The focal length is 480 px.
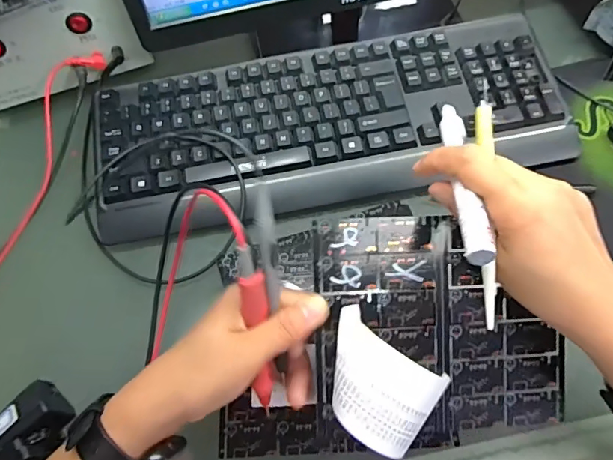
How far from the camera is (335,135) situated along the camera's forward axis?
1.412 feet

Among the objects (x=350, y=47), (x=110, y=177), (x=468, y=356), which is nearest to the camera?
(x=468, y=356)

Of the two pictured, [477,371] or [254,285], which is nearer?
[254,285]

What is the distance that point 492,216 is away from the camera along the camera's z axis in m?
0.270

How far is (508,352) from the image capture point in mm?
317

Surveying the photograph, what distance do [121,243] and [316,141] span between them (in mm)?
195

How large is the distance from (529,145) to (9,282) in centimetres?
47.9

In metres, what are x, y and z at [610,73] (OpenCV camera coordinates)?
(0.307, -0.158, 0.481)

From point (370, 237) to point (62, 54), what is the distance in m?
0.364

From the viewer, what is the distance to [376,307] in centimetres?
30.6

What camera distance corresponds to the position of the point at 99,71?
19.06 inches

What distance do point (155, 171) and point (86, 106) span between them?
0.373ft

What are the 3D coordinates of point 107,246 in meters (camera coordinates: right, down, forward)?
(-0.175, 0.015, 0.418)

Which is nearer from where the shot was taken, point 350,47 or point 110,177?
point 110,177

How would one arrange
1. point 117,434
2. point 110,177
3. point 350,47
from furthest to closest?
point 350,47, point 110,177, point 117,434

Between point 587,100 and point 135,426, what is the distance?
0.493 meters

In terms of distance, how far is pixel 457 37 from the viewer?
1.525 ft

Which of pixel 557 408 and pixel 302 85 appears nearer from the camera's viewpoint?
pixel 557 408

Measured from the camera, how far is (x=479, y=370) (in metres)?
0.317

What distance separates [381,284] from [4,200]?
0.376 metres

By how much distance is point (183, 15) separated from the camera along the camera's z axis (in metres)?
0.432

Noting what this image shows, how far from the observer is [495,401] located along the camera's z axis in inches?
12.54

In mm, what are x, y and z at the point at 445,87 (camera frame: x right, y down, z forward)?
(131, -134, 448)
